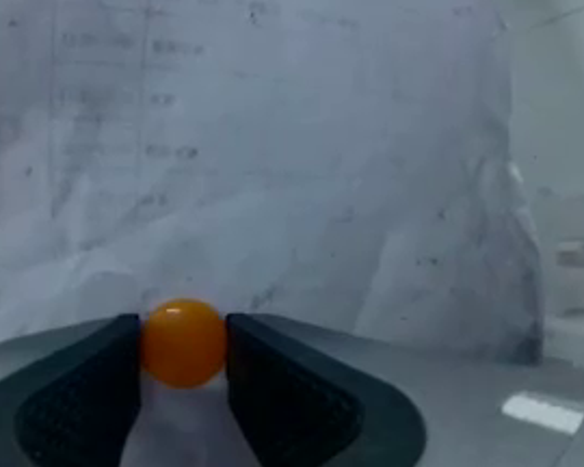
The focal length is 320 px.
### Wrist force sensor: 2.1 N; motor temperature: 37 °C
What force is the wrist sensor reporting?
2.1 N

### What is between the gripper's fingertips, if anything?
A small orange ball

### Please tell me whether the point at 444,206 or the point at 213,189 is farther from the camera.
The point at 444,206.

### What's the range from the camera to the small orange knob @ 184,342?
10.7 cm.

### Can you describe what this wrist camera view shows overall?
Two dark gripper fingers reach in from the bottom of the view with a small, shiny orange ball between their tips. Behind them is a large, wrinkled, pale sheet with faint printed marks, some laid out like a table. A grey surface and a bright reflection are visible toward the lower right.

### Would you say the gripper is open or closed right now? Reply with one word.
Closed

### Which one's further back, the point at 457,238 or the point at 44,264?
The point at 457,238.

